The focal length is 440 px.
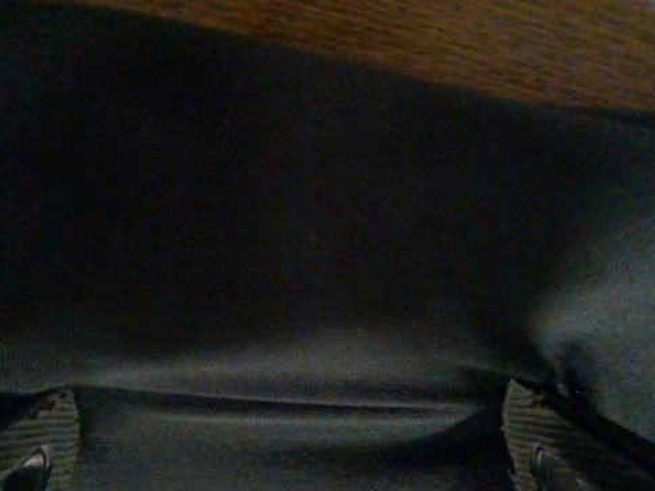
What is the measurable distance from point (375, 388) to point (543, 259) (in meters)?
0.044

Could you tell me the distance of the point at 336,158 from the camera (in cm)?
7.8

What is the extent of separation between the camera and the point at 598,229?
0.089 meters

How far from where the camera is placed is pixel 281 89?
0.072 meters

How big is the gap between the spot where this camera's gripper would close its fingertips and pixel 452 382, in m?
0.037

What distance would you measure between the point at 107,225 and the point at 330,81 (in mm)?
47

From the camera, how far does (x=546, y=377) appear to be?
10.2 cm

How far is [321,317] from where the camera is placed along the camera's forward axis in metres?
0.091

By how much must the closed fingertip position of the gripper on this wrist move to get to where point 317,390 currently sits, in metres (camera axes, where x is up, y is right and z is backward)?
(0.002, 0.006, -0.004)

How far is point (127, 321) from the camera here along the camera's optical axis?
87 mm

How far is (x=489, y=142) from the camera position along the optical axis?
79 mm

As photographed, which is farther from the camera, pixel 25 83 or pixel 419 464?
pixel 419 464

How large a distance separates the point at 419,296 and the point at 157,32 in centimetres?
6.7

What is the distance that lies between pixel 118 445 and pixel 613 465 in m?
0.099

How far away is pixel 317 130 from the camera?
0.247 ft

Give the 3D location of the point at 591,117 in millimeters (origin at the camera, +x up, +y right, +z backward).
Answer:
(22, 45, -79)

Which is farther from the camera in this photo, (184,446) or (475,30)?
(184,446)

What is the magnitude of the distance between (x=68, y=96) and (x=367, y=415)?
0.292 ft

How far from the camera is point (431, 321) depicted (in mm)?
94

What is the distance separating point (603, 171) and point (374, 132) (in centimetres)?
4.3

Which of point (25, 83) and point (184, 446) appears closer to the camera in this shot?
point (25, 83)

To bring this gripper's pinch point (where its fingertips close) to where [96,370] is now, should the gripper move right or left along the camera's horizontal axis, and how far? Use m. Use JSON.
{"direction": "left", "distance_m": 0.041}

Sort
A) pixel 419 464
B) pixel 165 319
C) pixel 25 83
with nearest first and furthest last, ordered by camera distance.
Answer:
pixel 25 83 < pixel 165 319 < pixel 419 464

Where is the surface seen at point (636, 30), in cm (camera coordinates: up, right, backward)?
(3.4, 4.9, -7.3)

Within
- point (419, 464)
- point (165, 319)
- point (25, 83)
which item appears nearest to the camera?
point (25, 83)

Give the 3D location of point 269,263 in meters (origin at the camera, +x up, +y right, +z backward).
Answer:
(-0.004, -0.011, -0.085)

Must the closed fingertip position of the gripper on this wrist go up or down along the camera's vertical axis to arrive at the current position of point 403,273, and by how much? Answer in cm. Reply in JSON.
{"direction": "up", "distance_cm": 2.8}
